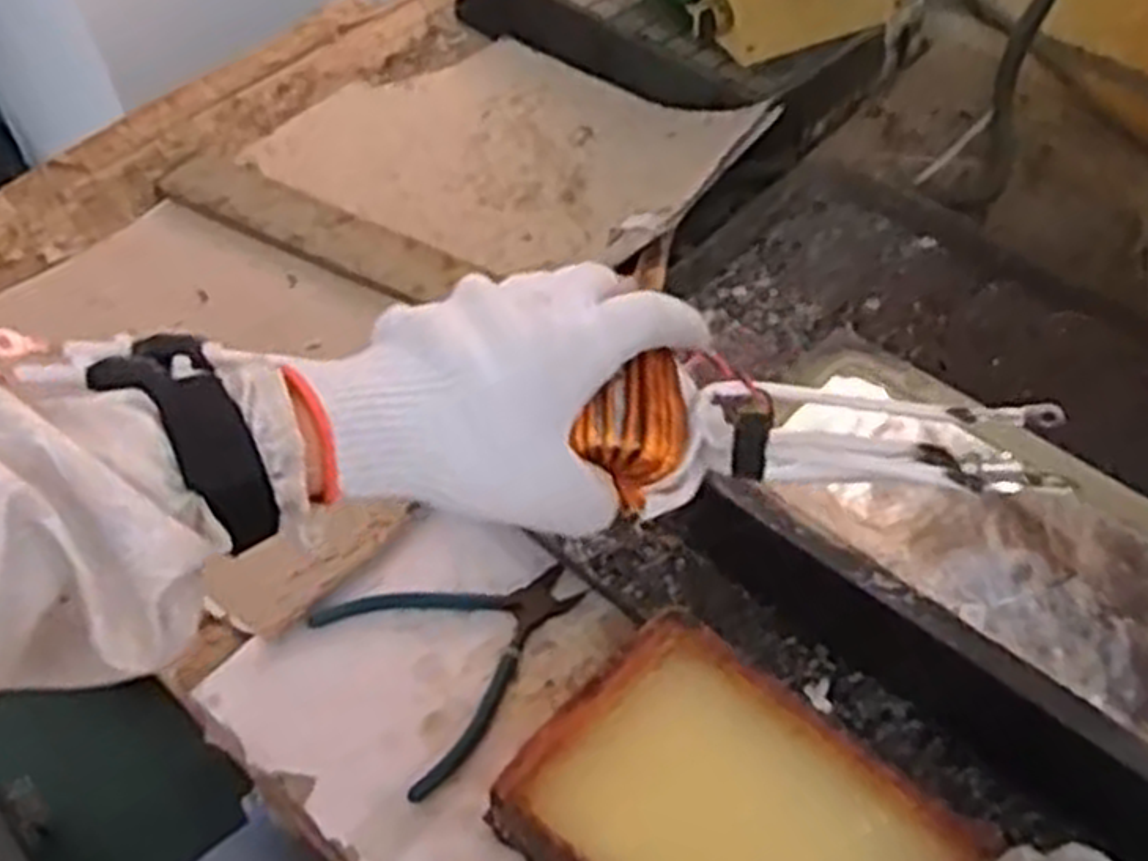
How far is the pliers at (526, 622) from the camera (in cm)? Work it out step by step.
Opposite edges: (561, 565), (410, 802)
Physical span across the view ~ 15.4 cm
Span in pixels = sqrt((561 - 410)**2 + (802 - 565)**2) = 281 px
Focal length ~ 1180 px
Distance from the camera = focal length * physical span / span in pixels = 1180 * 15.4 / 281 = 64.7 cm
